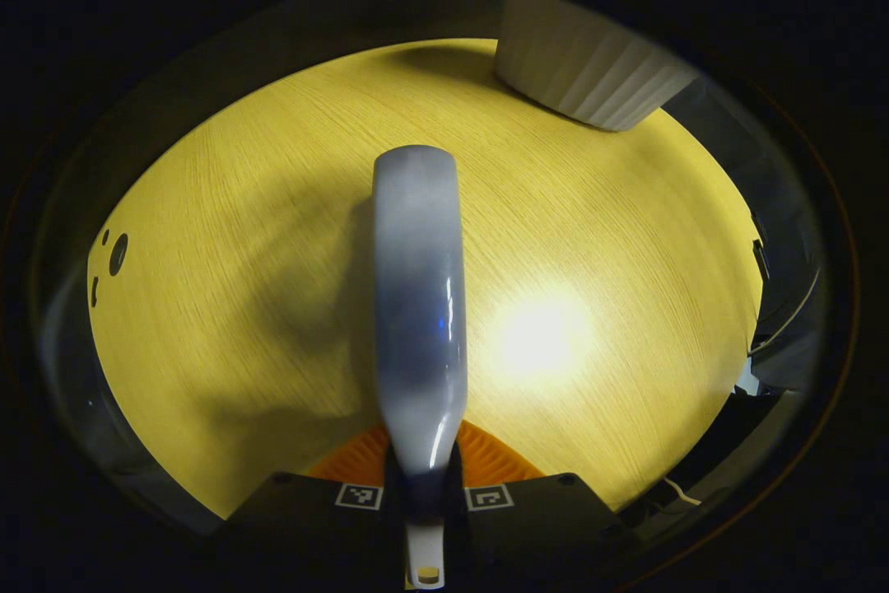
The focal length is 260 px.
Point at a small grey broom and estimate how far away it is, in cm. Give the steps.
Position in the image: (419, 279)
Edge pixels: (375, 369), (466, 367)
Apparent size = sqrt((466 - 375)**2 + (369 - 367)**2) = 91 px
Actual size ~ 3.5 cm
Depth = focal length * actual size / apparent size = 260 * 3.5 / 91 = 10.0 cm
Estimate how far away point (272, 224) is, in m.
0.134
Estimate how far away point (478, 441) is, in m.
0.103
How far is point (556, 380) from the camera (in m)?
0.138
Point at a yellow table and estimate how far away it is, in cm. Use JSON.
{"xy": [246, 246], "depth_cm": 13.1}
